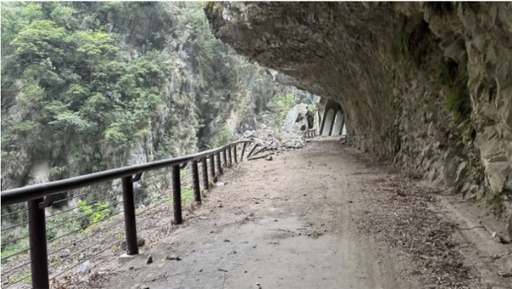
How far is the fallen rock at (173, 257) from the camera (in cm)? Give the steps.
Edges: (165, 257), (181, 258)
True span ≈ 16.9 cm
Apparent span = sqrt((181 - 165)^2 + (258 - 257)^2) = 16 px
Focal length ≈ 350 px
Distance from the camera = focal length * true span / apparent span = 350 * 16.9 / 16 = 369.7 cm
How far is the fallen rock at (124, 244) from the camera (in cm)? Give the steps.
Edges: (120, 246), (145, 241)
True span ≈ 30.9 cm
Apparent span = sqrt((145 - 120)^2 + (246 - 241)^2) = 25 px
Distance from the camera = focal length * true span / apparent span = 350 * 30.9 / 25 = 432.6 cm
